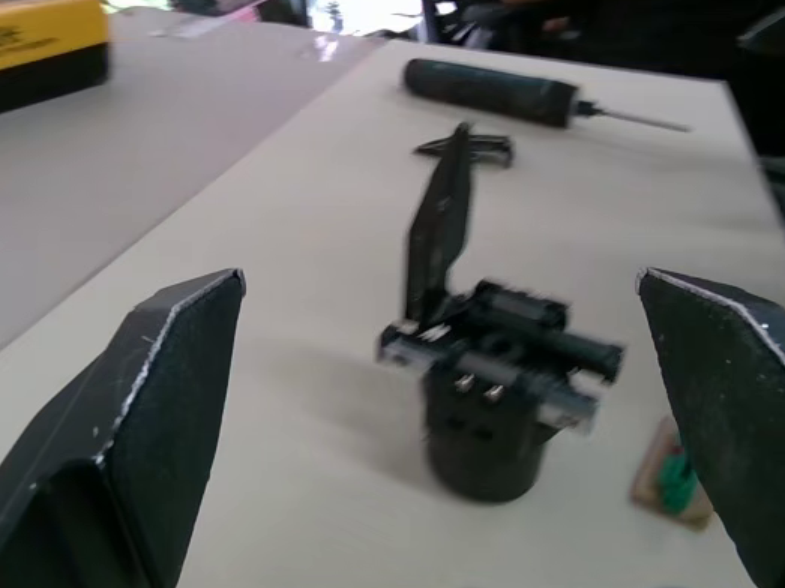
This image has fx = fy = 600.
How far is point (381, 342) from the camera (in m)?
0.211
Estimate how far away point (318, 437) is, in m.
0.247
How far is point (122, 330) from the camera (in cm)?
7.4
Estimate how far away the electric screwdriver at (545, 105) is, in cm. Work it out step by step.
Actual span ≈ 4.0 cm
Endpoints: (541, 124), (551, 80)
Span in the image = √((551 − 541)² + (124 − 80)²) = 45 px
Distance from the camera = focal length × actual span ÷ span in the image = 600 × 4.0 ÷ 45 = 53.3 cm
